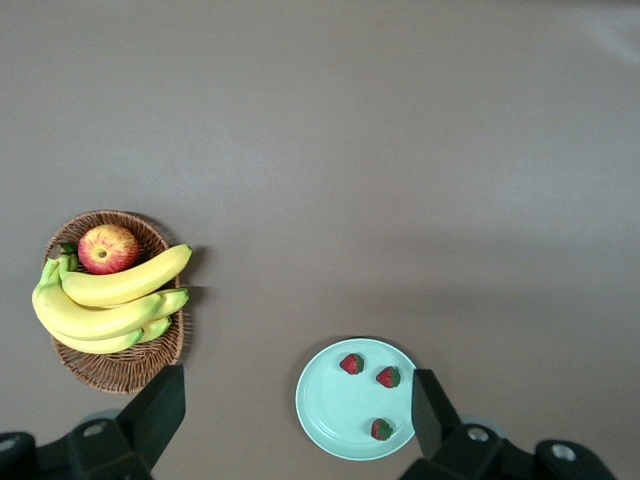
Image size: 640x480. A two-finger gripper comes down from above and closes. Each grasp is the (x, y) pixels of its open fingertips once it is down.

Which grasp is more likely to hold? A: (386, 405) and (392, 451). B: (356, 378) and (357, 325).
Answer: B

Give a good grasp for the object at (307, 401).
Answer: [[371, 378], [411, 373]]

